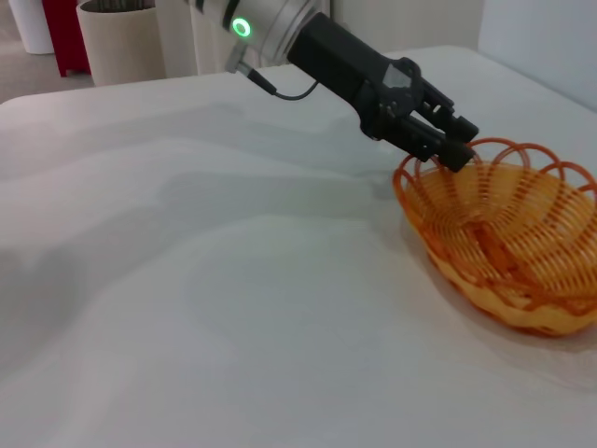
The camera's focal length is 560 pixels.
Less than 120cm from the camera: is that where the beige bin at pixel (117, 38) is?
no
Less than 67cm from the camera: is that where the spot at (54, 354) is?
yes
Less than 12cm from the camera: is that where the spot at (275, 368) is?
no
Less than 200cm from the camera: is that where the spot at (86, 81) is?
no
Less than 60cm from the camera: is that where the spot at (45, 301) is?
yes
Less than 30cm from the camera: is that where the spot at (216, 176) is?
no
